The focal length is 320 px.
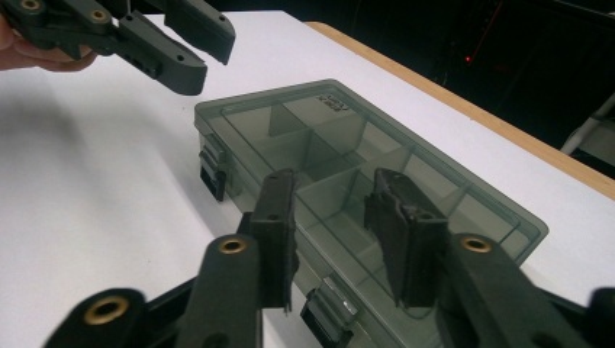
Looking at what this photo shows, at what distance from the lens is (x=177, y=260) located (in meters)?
0.18

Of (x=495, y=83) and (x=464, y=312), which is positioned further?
(x=495, y=83)

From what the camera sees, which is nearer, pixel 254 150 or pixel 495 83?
pixel 254 150

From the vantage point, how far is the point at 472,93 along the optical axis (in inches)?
73.78

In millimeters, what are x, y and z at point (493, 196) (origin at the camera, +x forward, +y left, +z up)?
(201, -120, -14)

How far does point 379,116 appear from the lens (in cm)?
25.4

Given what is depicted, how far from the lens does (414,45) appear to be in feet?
4.75

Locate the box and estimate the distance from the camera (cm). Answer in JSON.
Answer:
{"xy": [305, 123], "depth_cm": 23.0}

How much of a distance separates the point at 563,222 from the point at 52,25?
36.5 centimetres

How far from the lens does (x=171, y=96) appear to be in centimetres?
30.4

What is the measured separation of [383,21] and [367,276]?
1555 millimetres

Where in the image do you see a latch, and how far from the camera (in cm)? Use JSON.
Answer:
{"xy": [329, 311], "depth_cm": 13.8}

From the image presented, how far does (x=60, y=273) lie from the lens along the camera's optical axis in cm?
16.0

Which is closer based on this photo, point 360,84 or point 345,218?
point 345,218

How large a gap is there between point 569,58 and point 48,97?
77.14 inches

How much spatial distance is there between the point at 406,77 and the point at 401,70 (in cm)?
2.9

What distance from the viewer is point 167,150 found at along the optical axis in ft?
0.80

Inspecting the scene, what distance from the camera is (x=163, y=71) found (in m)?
0.15

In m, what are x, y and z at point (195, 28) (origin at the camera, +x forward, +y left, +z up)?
(0.167, 0.060, 0.078)
